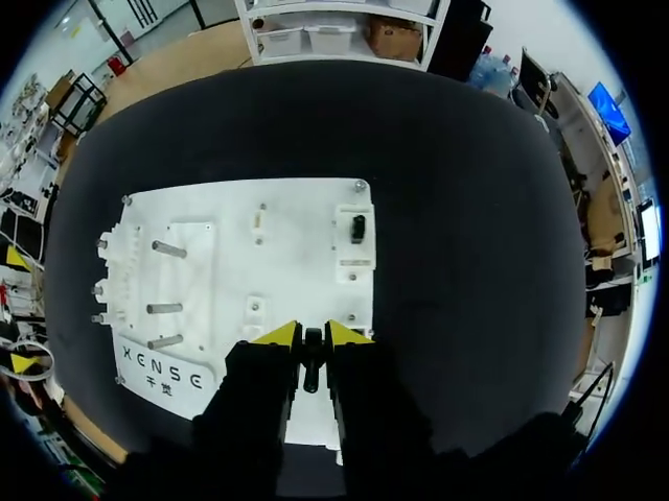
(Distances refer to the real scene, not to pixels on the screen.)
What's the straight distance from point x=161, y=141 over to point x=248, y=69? 17.0 cm
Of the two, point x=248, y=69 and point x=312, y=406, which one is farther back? Point x=248, y=69
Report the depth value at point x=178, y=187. 20.0 cm
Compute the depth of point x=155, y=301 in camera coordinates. 17.3 cm
